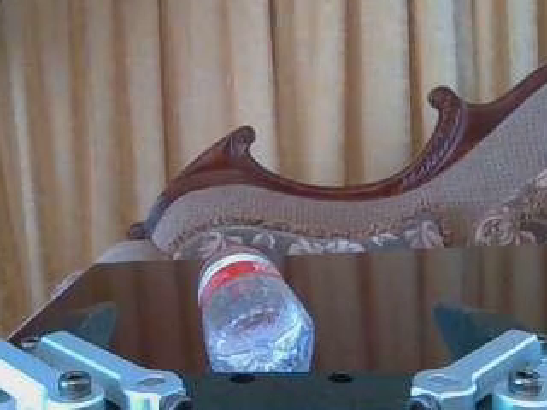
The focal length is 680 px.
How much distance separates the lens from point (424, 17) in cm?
233.0

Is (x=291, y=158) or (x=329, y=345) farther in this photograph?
(x=291, y=158)

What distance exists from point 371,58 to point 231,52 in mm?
498

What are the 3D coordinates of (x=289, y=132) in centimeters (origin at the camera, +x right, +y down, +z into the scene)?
(5.7, -26.4, 242.8)

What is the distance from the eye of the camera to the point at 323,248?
65.01 inches

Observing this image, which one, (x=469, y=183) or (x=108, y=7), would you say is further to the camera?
(x=108, y=7)

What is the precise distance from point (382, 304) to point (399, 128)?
1907 millimetres

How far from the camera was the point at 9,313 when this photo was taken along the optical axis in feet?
8.160

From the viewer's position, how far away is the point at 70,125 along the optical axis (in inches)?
95.30

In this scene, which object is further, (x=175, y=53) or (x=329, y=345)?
(x=175, y=53)

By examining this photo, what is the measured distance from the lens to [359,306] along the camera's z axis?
0.545m

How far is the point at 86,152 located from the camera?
2445 millimetres

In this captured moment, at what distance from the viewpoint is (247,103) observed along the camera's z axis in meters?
2.392

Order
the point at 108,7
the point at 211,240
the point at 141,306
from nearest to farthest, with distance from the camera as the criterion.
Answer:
the point at 141,306 → the point at 211,240 → the point at 108,7

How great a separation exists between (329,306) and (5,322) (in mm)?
2209

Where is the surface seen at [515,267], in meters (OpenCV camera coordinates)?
(0.221, 0.056, 0.631)

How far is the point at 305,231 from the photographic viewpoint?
5.662 feet

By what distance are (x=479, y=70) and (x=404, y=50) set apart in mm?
285

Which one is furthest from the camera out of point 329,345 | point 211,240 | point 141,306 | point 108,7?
point 108,7

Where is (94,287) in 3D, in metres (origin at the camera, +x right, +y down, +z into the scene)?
(-0.174, 0.080, 0.653)

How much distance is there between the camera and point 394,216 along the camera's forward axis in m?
1.772

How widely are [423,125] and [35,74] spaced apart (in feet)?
4.596

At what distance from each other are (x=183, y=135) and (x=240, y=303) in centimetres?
208.3
